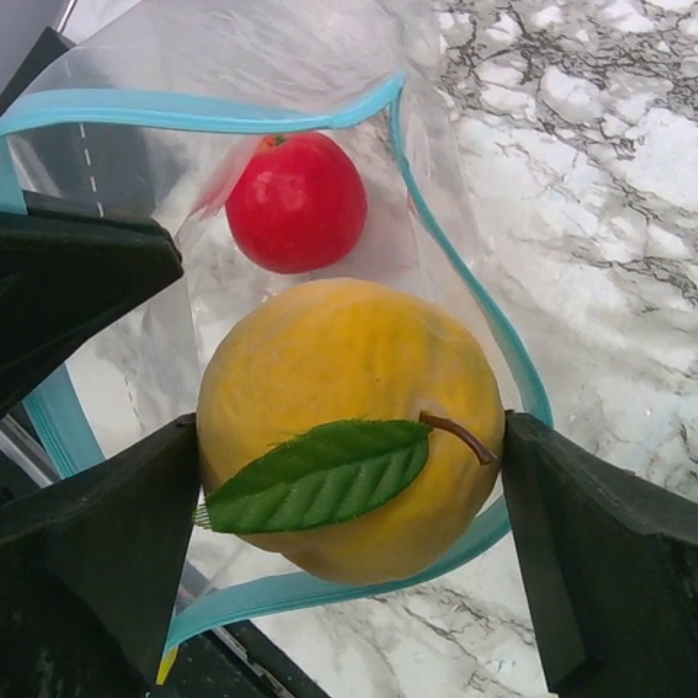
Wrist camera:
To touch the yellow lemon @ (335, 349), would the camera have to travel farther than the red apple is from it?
no

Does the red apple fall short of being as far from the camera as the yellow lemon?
no

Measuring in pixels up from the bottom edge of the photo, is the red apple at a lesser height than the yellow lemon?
no

